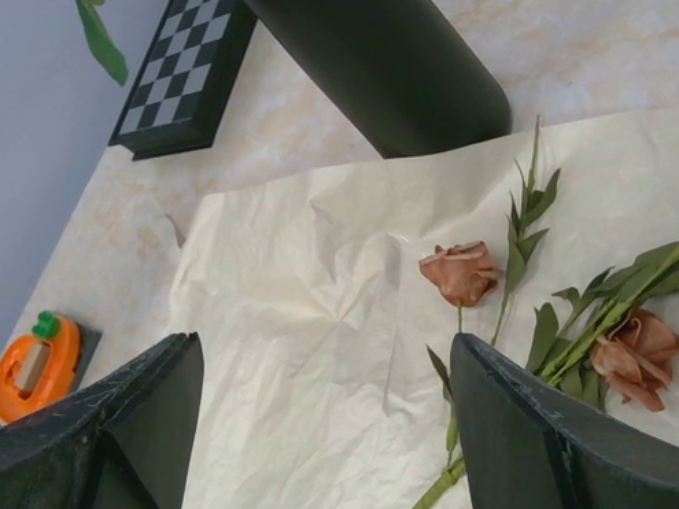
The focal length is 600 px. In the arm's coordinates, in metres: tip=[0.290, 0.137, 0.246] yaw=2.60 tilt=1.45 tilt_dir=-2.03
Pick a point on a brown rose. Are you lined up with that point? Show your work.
Brown rose: pixel (634, 354)
Spot straight below the gripper: (578, 491)
Offset right in the picture ≈ 0.048 m
Offset up in the picture ≈ 0.052 m
Picture right, in the arm's axes = (cos(yaw), sin(yaw)) = (cos(2.60), sin(2.60)) = (-0.857, 0.516)
Picture up, in the arm's axes = (-sin(yaw), cos(yaw)) = (-0.516, -0.857)
Move = offset right * picture right + offset up * picture up = 0.048 * (-0.857, 0.516) + 0.052 * (-0.516, -0.857) = (-0.068, -0.020) m
New position = tip + move = (0.290, 0.137) + (-0.068, -0.020) = (0.222, 0.117) m
Length of the move = sqrt((-0.068)^2 + (-0.020)^2) = 0.071 m
Lined up (within 0.02 m)? 0.071 >= 0.02, so no
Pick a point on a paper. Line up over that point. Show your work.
Paper: pixel (314, 310)
Spot straight below the gripper: (578, 491)
Offset right in the picture ≈ -0.173 m
Offset up in the picture ≈ 0.156 m
Picture right, in the arm's axes = (cos(yaw), sin(yaw)) = (cos(2.60), sin(2.60)) = (-0.857, 0.516)
Picture up, in the arm's axes = (-sin(yaw), cos(yaw)) = (-0.516, -0.857)
Move = offset right * picture right + offset up * picture up = -0.173 * (-0.857, 0.516) + 0.156 * (-0.516, -0.857) = (0.068, -0.223) m
New position = tip + move = (0.290, 0.137) + (0.068, -0.223) = (0.358, -0.086) m
Length of the move = sqrt(0.068^2 + (-0.223)^2) = 0.233 m
Already lined up (within 0.02 m)? 0.233 >= 0.02, so no
